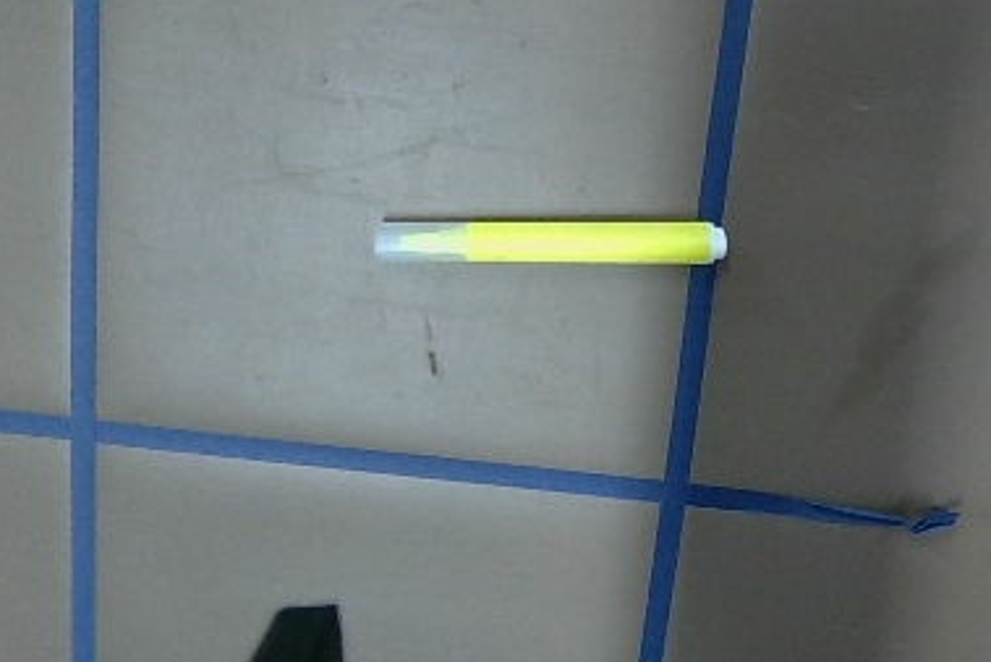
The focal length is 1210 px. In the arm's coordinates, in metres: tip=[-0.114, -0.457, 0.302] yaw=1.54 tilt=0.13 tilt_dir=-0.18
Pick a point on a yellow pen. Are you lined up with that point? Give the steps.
Yellow pen: pixel (479, 239)
Going straight down, the gripper lands at: (672, 146)
Gap right in the picture ≈ -0.073 m
Gap up in the picture ≈ -0.034 m
Picture right, in the arm's axes = (cos(yaw), sin(yaw)) = (cos(1.54), sin(1.54)) = (0.031, 1.000)
Picture up, in the arm's axes = (-sin(yaw), cos(yaw)) = (-1.000, 0.031)
Move = gap right × picture right + gap up × picture up = -0.073 × (0.031, 1.000) + (-0.034) × (-1.000, 0.031) = (0.032, -0.074) m
Goal = tip + move = (-0.114, -0.457) + (0.032, -0.074) = (-0.082, -0.531) m
Length of the move = √(0.032² + (-0.074)²) = 0.081 m
Lined up (within 0.02 m)? 0.081 ≥ 0.02, so no
